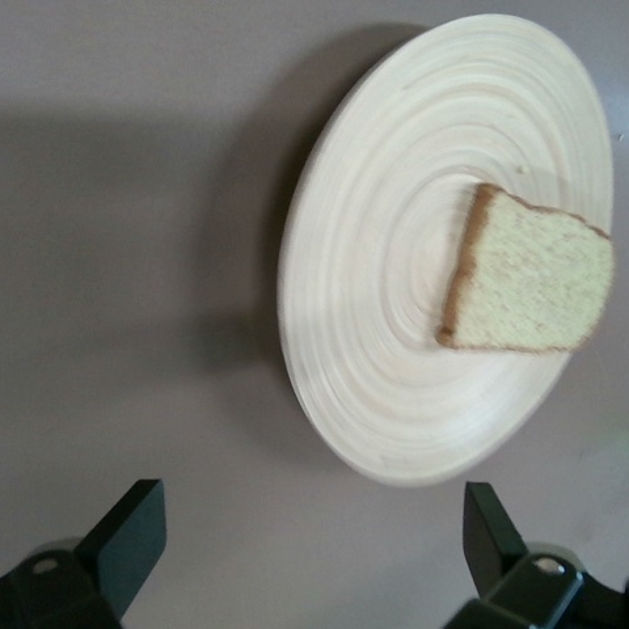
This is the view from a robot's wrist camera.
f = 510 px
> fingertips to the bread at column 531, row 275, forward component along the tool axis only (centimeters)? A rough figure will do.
Moving straight along its axis, the tool tip reaches the level of the bread at column 531, row 275 after 22 centimeters.
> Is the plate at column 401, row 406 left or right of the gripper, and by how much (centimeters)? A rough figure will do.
Taken left-right from the claw, the plate at column 401, row 406 is located 5 centimeters right.
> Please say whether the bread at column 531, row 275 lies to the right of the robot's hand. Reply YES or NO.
YES.
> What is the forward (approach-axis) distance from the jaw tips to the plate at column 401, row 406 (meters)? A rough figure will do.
Looking down the gripper's axis, the fingertips are behind the plate at column 401, row 406 by 0.19 meters.
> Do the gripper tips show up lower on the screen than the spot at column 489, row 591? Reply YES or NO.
NO.
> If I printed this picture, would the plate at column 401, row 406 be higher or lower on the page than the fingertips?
In the picture, the plate at column 401, row 406 appears higher than the fingertips.
